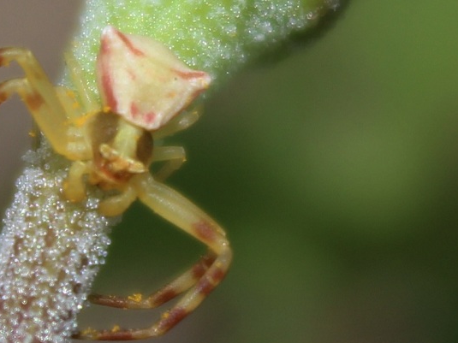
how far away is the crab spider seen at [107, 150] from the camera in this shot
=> 5.1 centimetres
